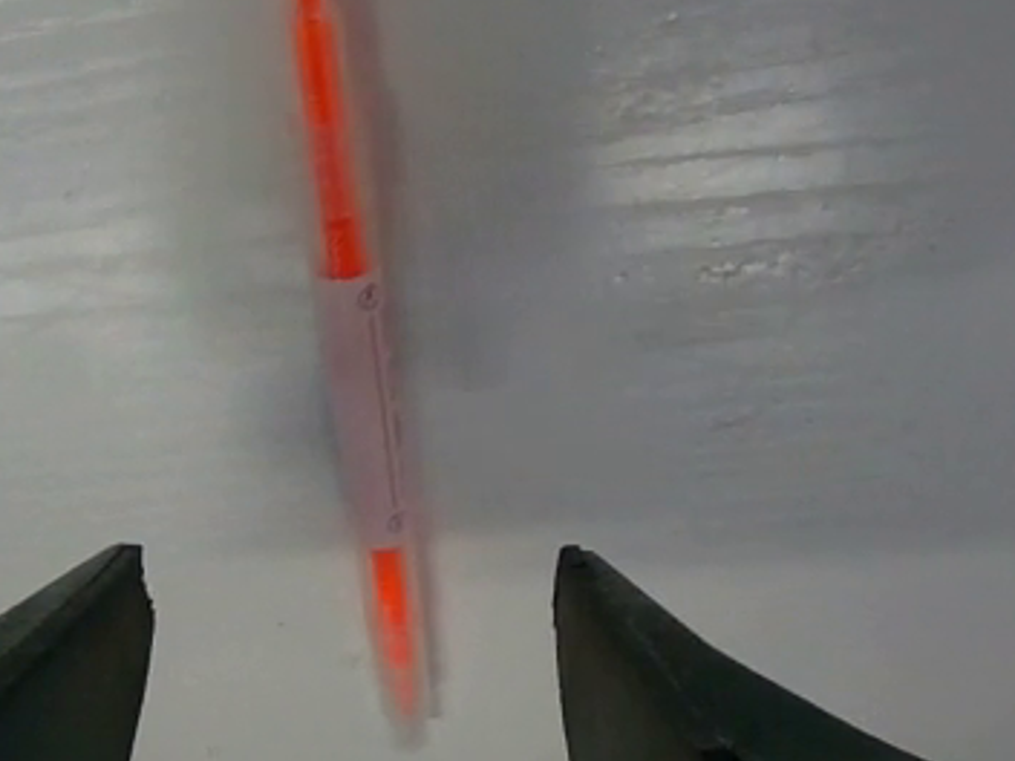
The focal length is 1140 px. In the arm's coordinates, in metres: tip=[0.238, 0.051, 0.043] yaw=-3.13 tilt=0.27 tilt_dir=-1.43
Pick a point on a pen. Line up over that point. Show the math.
Pen: at (353, 298)
Going straight down, the gripper lands at: (362, 439)
Error right in the image ≈ -0.001 m
Error up in the image ≈ 0.025 m
Image right, in the arm's axes = (cos(yaw), sin(yaw)) = (cos(-3.13), sin(-3.13)) = (-1.000, -0.012)
Image up, in the arm's axes = (-sin(yaw), cos(yaw)) = (0.012, -1.000)
Move = error right * image right + error up * image up = -0.001 * (-1.000, -0.012) + 0.025 * (0.012, -1.000) = (0.001, -0.025) m
Target = tip + move = (0.238, 0.051) + (0.001, -0.025) = (0.239, 0.026) m
Length of the move = sqrt(0.001^2 + (-0.025)^2) = 0.025 m
Lined up already (within 0.02 m)? 0.025 >= 0.02, so no
